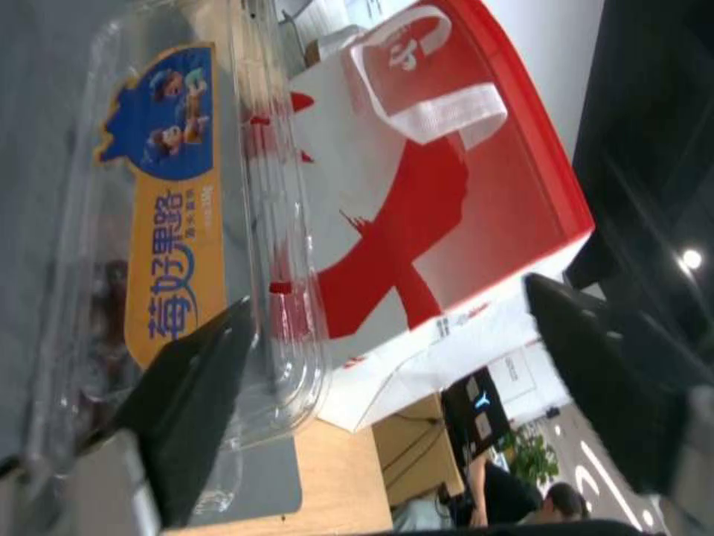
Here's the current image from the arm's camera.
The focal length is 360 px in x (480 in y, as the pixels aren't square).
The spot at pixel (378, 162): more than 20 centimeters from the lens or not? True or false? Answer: True.
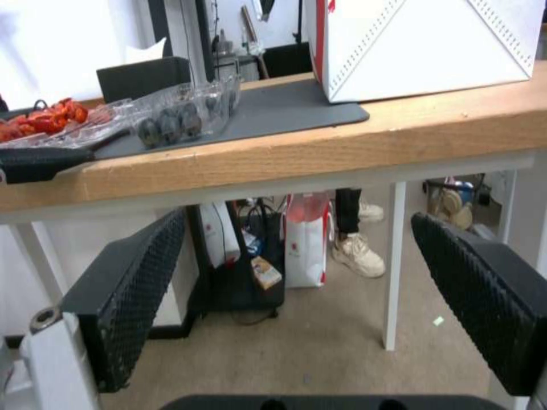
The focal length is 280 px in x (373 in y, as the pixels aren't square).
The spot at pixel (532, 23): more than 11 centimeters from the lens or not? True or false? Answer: True.
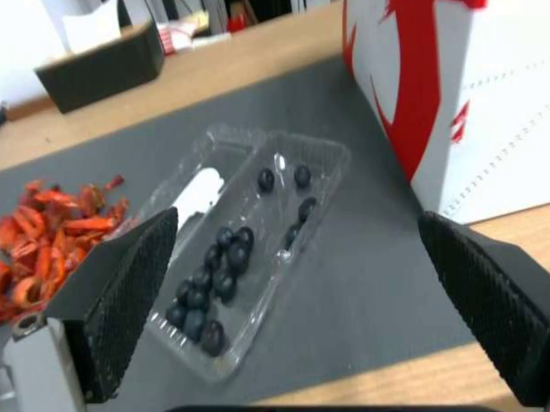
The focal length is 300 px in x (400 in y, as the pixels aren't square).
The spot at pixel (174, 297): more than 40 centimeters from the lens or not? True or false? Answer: False.
